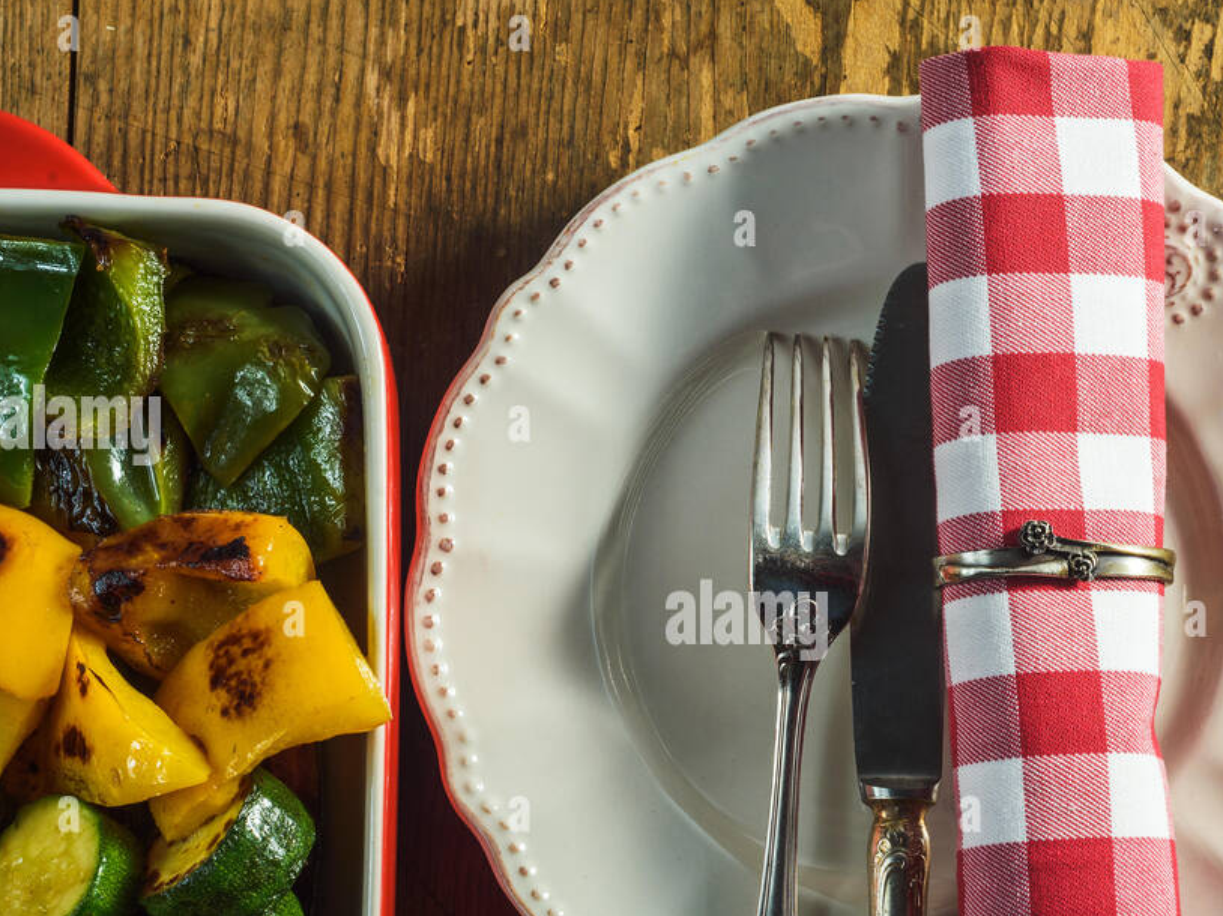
Operator: Looking at the picture, what's the actual width of the grilled vegetable at (119, 379)? Roughly is fine.
Robot: 1 in
Operator: What distance separates the silver fork at (800, 640) from the camera? Roughly is fine.
Robot: 16 in
